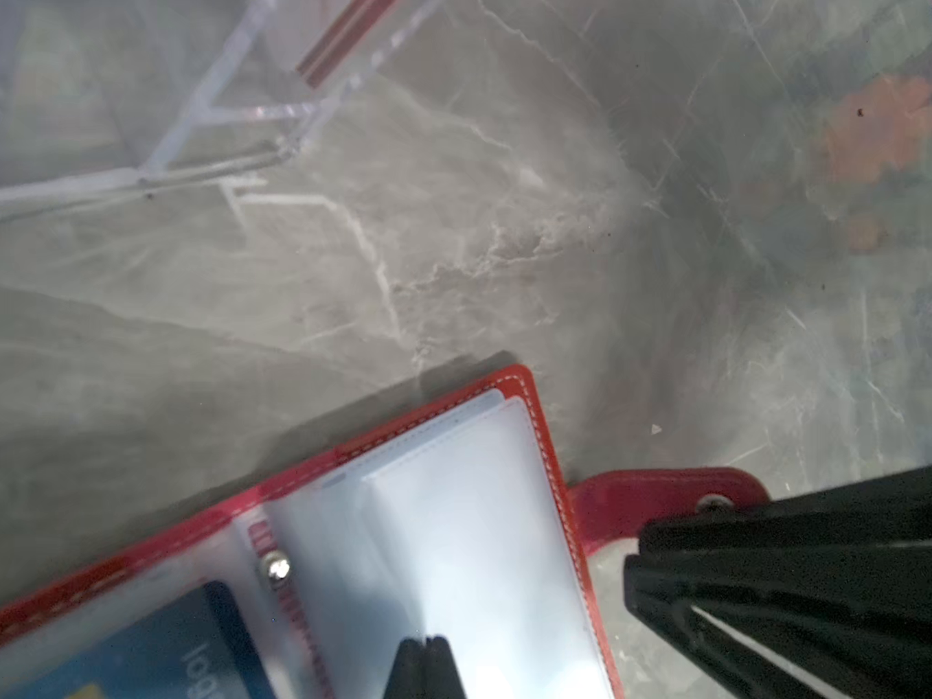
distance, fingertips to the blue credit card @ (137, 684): 2.1 inches
